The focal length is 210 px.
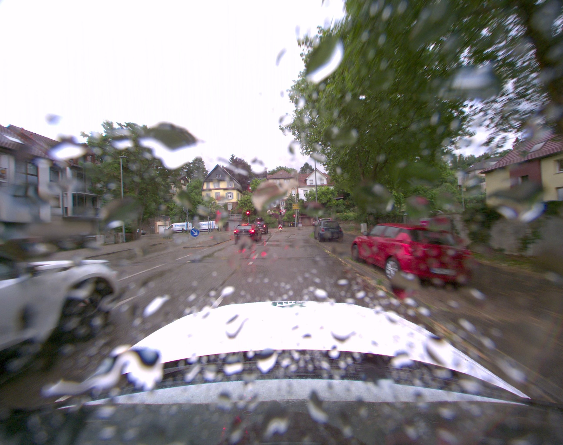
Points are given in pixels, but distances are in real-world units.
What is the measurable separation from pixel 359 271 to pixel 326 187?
48369 mm

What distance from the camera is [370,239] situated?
6.55m

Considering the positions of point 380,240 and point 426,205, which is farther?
point 426,205

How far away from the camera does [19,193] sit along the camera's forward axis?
62.8ft

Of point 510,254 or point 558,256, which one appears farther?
point 510,254

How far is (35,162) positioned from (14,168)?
5.78 ft

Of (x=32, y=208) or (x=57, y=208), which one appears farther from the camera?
(x=57, y=208)

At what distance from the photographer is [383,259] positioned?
5.14 m

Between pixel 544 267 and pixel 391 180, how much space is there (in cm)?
1931

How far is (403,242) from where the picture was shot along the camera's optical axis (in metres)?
4.89

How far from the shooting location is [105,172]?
23.7 metres

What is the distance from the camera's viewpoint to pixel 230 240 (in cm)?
1765

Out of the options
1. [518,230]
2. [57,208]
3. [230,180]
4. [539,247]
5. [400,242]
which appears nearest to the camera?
[400,242]

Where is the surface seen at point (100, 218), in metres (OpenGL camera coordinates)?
(-23.13, 0.40, -26.31)

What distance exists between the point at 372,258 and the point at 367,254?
332 millimetres

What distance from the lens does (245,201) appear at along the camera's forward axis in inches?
2066

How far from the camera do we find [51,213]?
70.1ft

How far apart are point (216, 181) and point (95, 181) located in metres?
37.4

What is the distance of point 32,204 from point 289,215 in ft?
133

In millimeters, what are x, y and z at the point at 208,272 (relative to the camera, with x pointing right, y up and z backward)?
(-5055, -3300, -13774)

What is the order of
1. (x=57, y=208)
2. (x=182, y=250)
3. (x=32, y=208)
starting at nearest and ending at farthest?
(x=182, y=250), (x=32, y=208), (x=57, y=208)

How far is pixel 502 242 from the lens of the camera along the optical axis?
30.2 ft

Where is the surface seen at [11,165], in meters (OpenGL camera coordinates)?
(-23.91, 4.80, -18.39)
